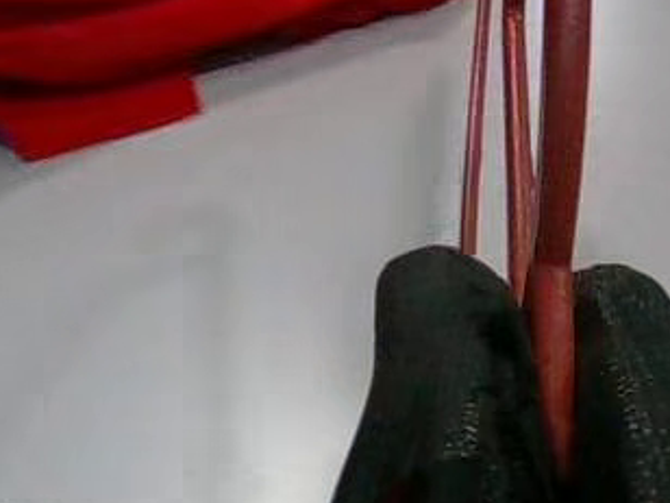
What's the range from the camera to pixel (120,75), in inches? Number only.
14.9
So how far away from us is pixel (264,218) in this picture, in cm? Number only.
31.5
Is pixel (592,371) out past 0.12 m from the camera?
Nope.
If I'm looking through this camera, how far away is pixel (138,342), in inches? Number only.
10.8
